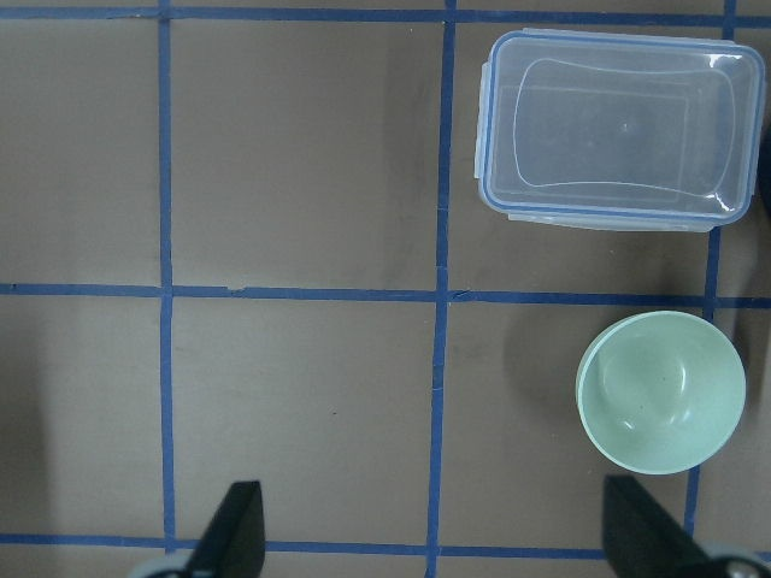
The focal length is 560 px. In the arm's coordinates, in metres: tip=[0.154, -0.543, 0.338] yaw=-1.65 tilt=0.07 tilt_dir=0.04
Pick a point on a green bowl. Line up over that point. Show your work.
Green bowl: pixel (659, 379)
Going straight down, the gripper lands at: (406, 338)
Gap right in the image: about 0.224 m
Gap up in the image: about -0.042 m
Image right, in the arm's axes = (cos(yaw), sin(yaw)) = (cos(-1.65), sin(-1.65)) = (-0.079, -0.997)
Image up, in the arm's axes = (-sin(yaw), cos(yaw)) = (0.997, -0.079)
Move = gap right * image right + gap up * image up = 0.224 * (-0.079, -0.997) + (-0.042) * (0.997, -0.079) = (-0.060, -0.220) m
New position = tip + move = (0.154, -0.543) + (-0.060, -0.220) = (0.094, -0.763) m
Length of the move = sqrt((-0.060)^2 + (-0.220)^2) = 0.228 m
Lined up to begin with (within 0.02 m)? 0.228 >= 0.02, so no
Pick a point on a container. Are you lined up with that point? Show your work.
Container: pixel (608, 131)
Going straight down, the gripper lands at: (406, 338)
Gap right in the image: about 0.154 m
Gap up in the image: about 0.161 m
Image right, in the arm's axes = (cos(yaw), sin(yaw)) = (cos(-1.65), sin(-1.65)) = (-0.079, -0.997)
Image up, in the arm's axes = (-sin(yaw), cos(yaw)) = (0.997, -0.079)
Move = gap right * image right + gap up * image up = 0.154 * (-0.079, -0.997) + 0.161 * (0.997, -0.079) = (0.148, -0.166) m
New position = tip + move = (0.154, -0.543) + (0.148, -0.166) = (0.302, -0.709) m
Length of the move = sqrt(0.148^2 + (-0.166)^2) = 0.222 m
Lined up (within 0.02 m)? 0.222 >= 0.02, so no
